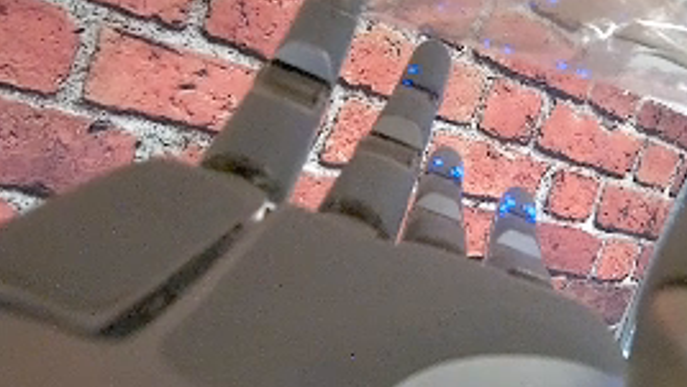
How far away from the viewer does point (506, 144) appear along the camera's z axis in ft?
2.096

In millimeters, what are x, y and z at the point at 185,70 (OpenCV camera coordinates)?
(-119, -93, 492)

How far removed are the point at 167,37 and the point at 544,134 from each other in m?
0.415

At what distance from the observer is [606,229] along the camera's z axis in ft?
2.492

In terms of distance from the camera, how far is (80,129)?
0.485 metres

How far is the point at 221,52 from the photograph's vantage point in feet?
1.624

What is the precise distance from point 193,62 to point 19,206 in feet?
0.497

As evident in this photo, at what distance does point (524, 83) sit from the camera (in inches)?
24.31

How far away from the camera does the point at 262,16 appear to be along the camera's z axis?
19.46 inches

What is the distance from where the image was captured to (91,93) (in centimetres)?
47.7

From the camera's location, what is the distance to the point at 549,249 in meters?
0.727

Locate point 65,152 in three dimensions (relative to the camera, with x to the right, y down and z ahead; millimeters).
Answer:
(-196, -33, 489)

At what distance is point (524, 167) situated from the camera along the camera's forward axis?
663mm

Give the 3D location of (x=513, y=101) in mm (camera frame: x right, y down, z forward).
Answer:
(194, -96, 621)
